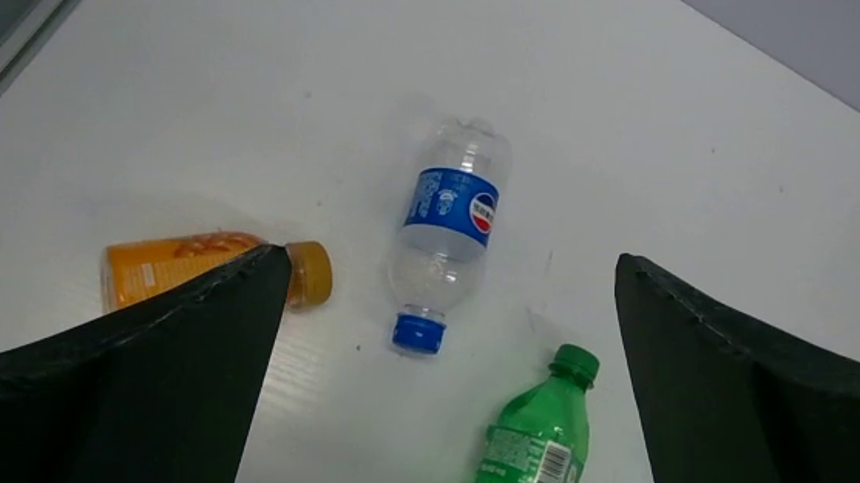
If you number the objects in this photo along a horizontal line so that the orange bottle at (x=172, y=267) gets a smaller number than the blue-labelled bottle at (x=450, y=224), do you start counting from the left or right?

Left.

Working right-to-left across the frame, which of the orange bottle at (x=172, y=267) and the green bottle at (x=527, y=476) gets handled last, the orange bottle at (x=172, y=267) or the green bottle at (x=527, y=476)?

The orange bottle.

